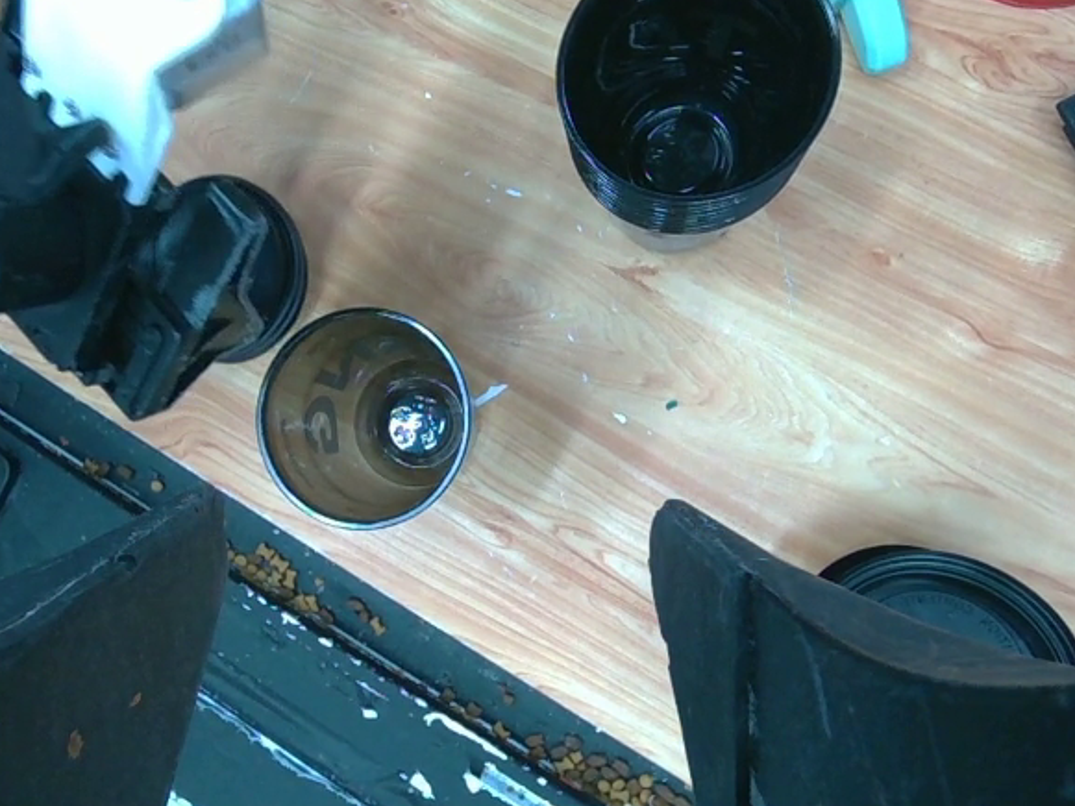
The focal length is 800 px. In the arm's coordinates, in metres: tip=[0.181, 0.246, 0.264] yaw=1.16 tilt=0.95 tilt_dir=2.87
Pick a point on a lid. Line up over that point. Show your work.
Lid: at (935, 586)
Going straight down, the gripper lands at: (556, 476)
Gap right in the picture ≈ 0.151 m
Gap up in the picture ≈ -0.041 m
Picture right, in the arm's axes = (cos(yaw), sin(yaw)) = (cos(1.16), sin(1.16)) = (0.399, 0.917)
Picture up, in the arm's axes = (-sin(yaw), cos(yaw)) = (-0.917, 0.399)
Move = gap right · picture right + gap up · picture up = 0.151 · (0.399, 0.917) + (-0.041) · (-0.917, 0.399) = (0.098, 0.122) m
New position = tip + move = (0.181, 0.246) + (0.098, 0.122) = (0.279, 0.368) m
Distance to move = √(0.098² + 0.122²) = 0.156 m
Lined up to begin with (within 0.02 m)? 0.156 ≥ 0.02, so no
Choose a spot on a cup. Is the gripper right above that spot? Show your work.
Cup: at (363, 398)
Going straight down, the gripper lands at: (556, 476)
Gap right in the picture ≈ -0.088 m
Gap up in the picture ≈ 0.038 m
Picture right, in the arm's axes = (cos(yaw), sin(yaw)) = (cos(1.16), sin(1.16)) = (0.399, 0.917)
Picture up, in the arm's axes = (-sin(yaw), cos(yaw)) = (-0.917, 0.399)
Move = gap right · picture right + gap up · picture up = -0.088 · (0.399, 0.917) + 0.038 · (-0.917, 0.399) = (-0.070, -0.066) m
New position = tip + move = (0.181, 0.246) + (-0.070, -0.066) = (0.111, 0.180) m
Distance to move = √((-0.070)² + (-0.066)²) = 0.096 m
Lined up (within 0.02 m)? 0.096 ≥ 0.02, so no
